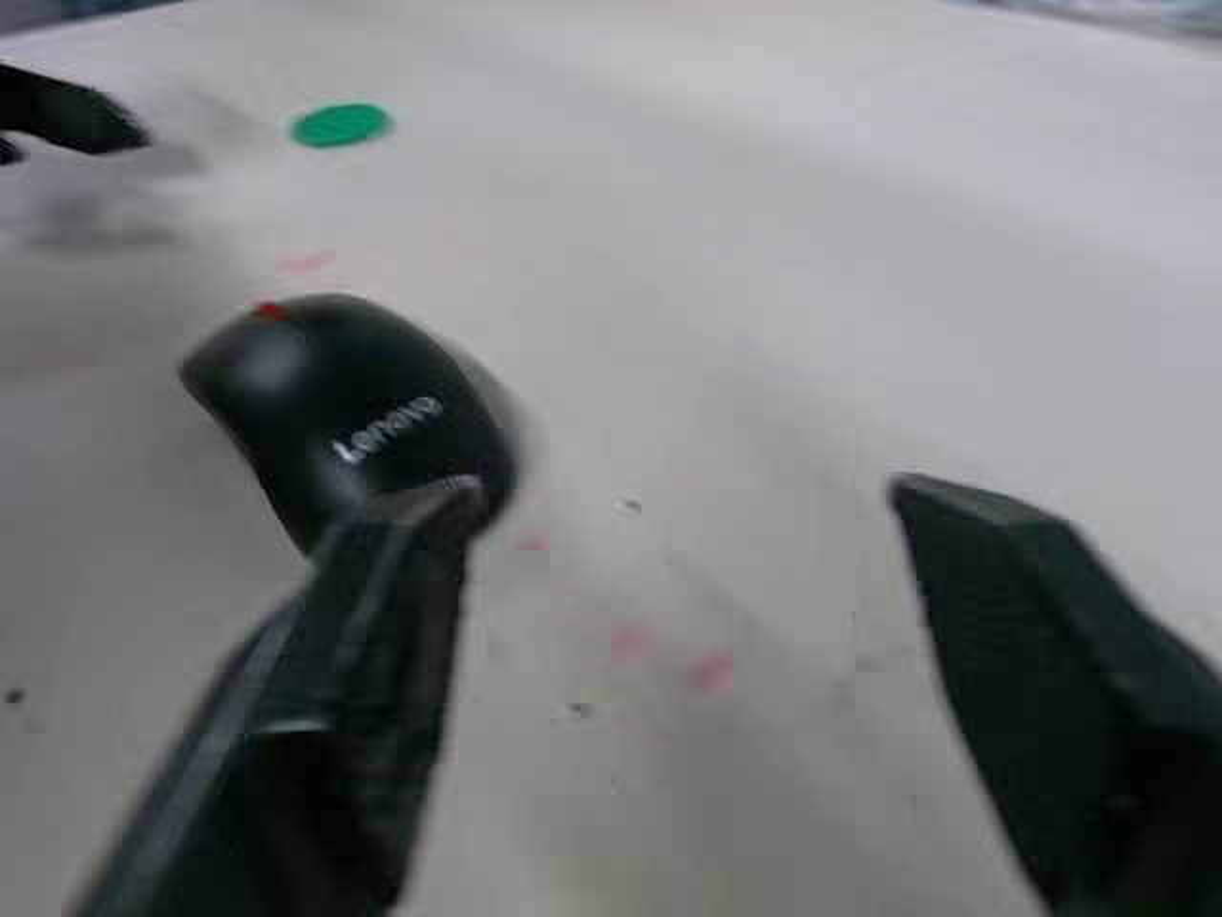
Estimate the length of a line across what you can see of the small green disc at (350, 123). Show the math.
True size ~ 5.3 cm
Edge pixels: (291, 132), (389, 118)
Size in pixels = sqrt((389 - 291)**2 + (132 - 118)**2) = 99 px
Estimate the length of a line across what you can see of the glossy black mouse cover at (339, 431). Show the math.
True size ~ 5.9 cm
Edge pixels: (262, 486), (450, 355)
Size in pixels = sqrt((450 - 262)**2 + (486 - 355)**2) = 229 px
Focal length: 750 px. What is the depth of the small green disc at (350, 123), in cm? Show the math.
Distance = focal length * true size / size in pixels = 750 * 5.3 / 99 = 40.2 cm
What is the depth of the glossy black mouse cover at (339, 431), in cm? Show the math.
Distance = focal length * true size / size in pixels = 750 * 5.9 / 229 = 19.3 cm
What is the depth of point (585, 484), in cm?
19.8
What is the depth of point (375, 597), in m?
0.066
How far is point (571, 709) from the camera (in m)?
0.147
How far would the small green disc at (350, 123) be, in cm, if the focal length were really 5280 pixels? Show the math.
Distance = focal length * true size / size in pixels = 5280 * 5.3 / 99 = 282.7 cm
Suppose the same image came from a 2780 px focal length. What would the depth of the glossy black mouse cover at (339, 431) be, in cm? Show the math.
Distance = focal length * true size / size in pixels = 2780 * 5.9 / 229 = 71.6 cm
